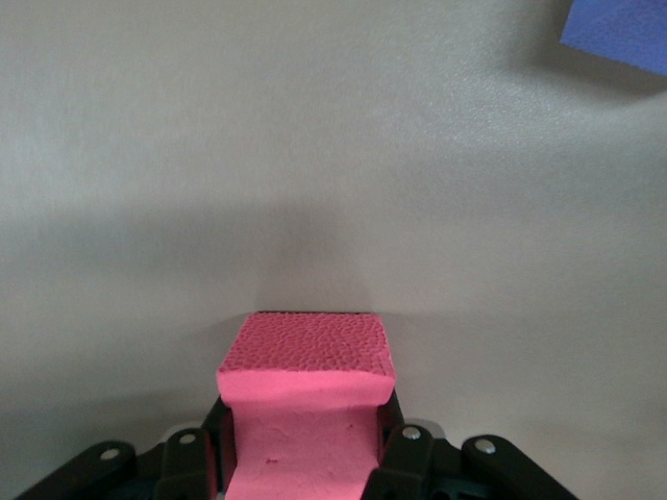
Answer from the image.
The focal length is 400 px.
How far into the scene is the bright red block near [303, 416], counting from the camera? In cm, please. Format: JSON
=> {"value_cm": 12.9}
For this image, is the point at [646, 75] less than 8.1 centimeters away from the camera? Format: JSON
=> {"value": false}
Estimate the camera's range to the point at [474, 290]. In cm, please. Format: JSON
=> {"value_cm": 18.9}
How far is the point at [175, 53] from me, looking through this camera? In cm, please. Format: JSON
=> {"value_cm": 16.6}
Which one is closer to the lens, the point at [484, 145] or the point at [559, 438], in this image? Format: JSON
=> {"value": "point at [484, 145]"}
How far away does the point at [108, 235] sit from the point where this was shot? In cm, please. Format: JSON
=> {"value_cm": 18.0}
